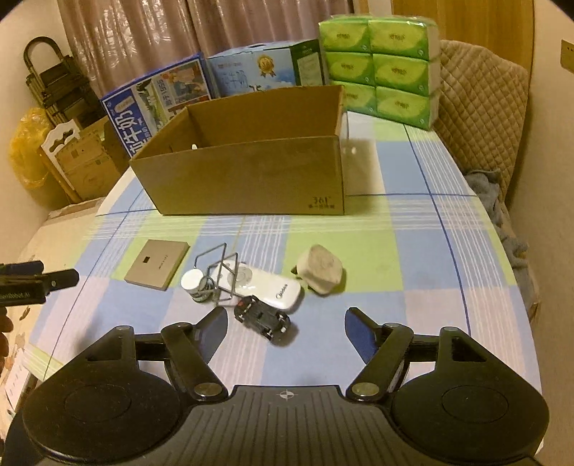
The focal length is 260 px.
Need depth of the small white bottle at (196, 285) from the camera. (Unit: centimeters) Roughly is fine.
Somewhere near 30 cm.
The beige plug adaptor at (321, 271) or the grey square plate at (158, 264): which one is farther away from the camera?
The grey square plate, by depth.
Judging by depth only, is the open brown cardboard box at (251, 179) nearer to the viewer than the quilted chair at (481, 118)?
yes
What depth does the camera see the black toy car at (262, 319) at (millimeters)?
About 272 mm.
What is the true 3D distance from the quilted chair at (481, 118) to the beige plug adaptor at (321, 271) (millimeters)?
I get 733 mm.
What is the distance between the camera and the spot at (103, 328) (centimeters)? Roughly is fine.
Roughly 32 cm from the viewpoint.
